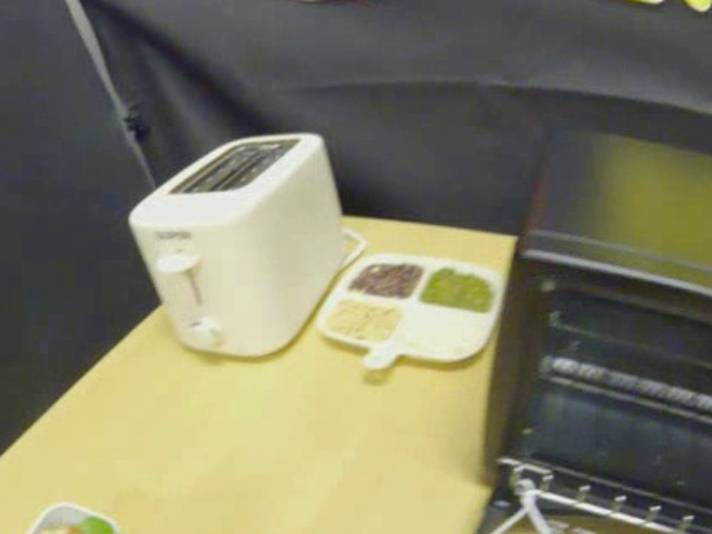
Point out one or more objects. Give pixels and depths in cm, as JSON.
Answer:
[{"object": "divided plate", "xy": [412, 311], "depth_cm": 51.3}, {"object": "white toaster", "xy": [240, 249], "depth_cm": 42.2}]

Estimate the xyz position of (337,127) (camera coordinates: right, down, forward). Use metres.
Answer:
(-0.016, -0.227, 0.739)

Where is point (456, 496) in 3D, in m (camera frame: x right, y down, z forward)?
(0.078, 0.176, 0.341)

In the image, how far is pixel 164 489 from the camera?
36.2 cm

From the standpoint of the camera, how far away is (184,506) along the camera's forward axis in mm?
346

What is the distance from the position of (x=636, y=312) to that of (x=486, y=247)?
0.386 meters

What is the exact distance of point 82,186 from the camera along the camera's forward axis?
2.493 ft

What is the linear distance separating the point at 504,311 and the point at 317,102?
1.766 feet

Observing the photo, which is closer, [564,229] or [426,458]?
[564,229]

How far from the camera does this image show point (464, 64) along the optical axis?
64.3 centimetres

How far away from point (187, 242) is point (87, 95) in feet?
1.654

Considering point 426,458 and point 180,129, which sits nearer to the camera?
point 426,458

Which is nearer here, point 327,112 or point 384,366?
point 384,366

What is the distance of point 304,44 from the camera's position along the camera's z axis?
68.5 centimetres

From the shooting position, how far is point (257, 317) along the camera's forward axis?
1.507 feet

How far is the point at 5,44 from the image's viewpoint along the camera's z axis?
1.980 feet

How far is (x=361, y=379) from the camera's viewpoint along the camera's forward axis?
0.457 m

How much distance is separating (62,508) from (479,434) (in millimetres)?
325
